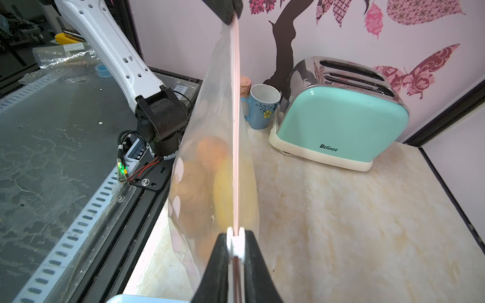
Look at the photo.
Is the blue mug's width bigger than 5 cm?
yes
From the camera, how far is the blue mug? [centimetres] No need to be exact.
Around 43 cm.
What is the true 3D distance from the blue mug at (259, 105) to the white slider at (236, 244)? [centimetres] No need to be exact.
Approximately 38 cm.
